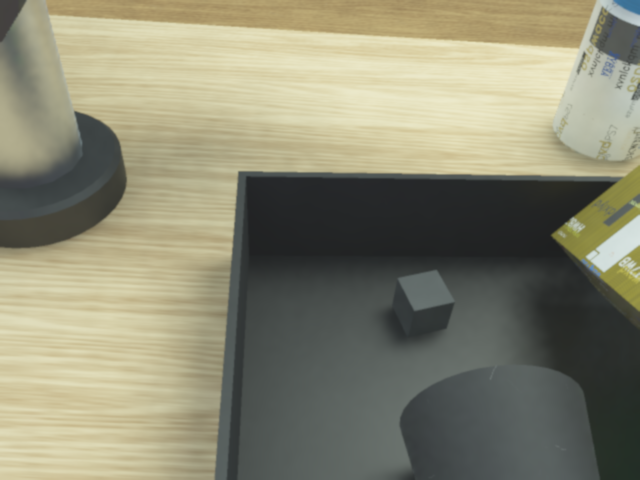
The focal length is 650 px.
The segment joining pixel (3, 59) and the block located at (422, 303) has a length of 288 millimetres.
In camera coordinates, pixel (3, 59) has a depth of 384 millimetres.
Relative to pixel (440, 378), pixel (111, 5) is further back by 1618 millimetres.
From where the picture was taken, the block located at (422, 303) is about 400 millimetres away.
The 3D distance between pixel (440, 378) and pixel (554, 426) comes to 118 millimetres.
